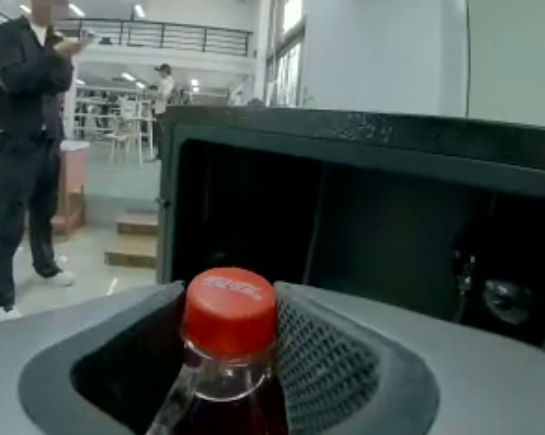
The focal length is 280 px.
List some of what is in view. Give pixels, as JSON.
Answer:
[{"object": "soda bottle", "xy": [222, 415]}]

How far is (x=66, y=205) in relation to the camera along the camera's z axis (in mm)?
1958

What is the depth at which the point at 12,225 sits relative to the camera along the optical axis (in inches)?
38.63

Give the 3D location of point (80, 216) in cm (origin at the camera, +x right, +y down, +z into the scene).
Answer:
(-168.9, 6.3, 218.5)

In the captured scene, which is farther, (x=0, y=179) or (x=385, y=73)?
(x=385, y=73)

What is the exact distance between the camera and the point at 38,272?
133.5 centimetres

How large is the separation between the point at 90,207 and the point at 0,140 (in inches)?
56.12

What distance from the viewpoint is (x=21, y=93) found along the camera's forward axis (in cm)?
85.2

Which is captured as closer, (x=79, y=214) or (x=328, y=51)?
(x=79, y=214)

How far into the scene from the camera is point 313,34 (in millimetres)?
3033

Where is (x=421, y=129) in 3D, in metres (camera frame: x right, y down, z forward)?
(0.086, -0.047, 0.148)

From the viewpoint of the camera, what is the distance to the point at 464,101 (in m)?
1.49

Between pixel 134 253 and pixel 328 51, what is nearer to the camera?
pixel 134 253

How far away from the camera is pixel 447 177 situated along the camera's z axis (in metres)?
0.15

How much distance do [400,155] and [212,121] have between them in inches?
6.50

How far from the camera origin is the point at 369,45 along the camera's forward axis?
2.04 m

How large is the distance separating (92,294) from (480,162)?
1791mm

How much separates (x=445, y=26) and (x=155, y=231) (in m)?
2.45
